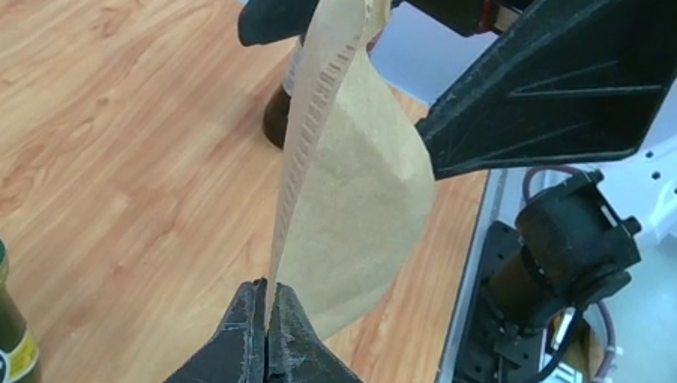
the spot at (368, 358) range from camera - 0.517 metres
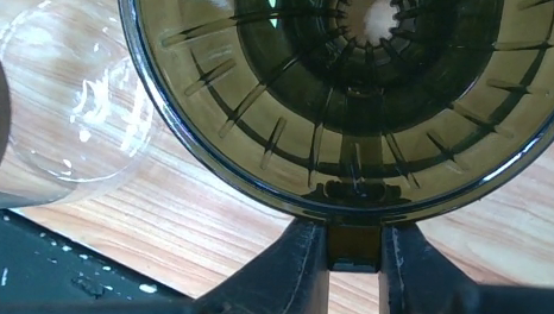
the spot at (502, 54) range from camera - 0.125 metres
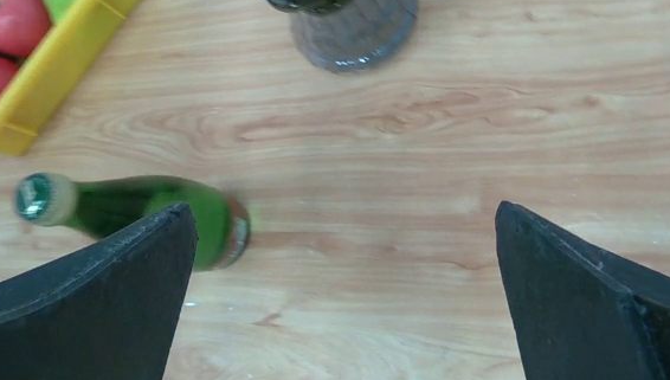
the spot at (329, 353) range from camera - 0.390 metres
